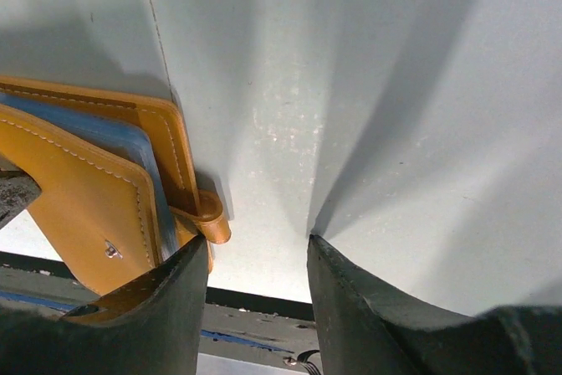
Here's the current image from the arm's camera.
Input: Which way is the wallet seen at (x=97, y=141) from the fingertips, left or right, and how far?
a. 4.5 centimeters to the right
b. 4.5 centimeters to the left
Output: b
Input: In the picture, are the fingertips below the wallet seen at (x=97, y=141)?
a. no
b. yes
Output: b
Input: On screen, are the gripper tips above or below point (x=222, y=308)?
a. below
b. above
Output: b
